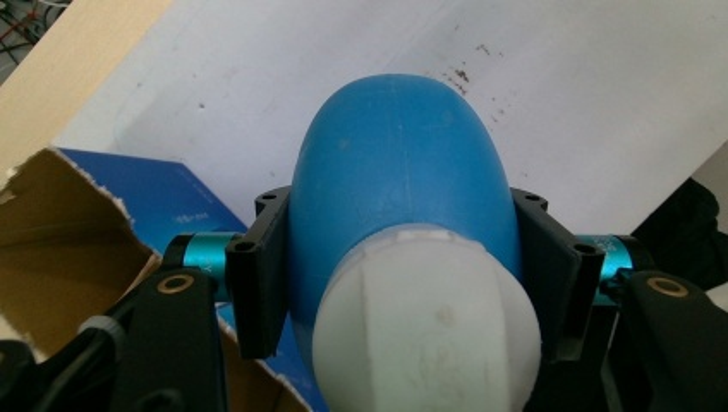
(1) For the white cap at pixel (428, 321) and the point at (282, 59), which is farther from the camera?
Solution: The more distant is the point at (282, 59).
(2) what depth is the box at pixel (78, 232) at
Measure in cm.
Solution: Approximately 33.0 cm.
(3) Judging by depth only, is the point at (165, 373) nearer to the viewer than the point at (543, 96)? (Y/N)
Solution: Y
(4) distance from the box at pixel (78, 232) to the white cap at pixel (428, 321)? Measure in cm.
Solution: Roughly 38.2 cm.
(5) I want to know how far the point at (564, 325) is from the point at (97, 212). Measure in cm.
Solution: approx 38.4 cm
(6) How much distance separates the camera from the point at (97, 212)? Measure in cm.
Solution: Depth: 33.6 cm.
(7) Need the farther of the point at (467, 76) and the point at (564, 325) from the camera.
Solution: Probably the point at (467, 76).
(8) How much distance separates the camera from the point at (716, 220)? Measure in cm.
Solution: Maybe 46.2 cm.
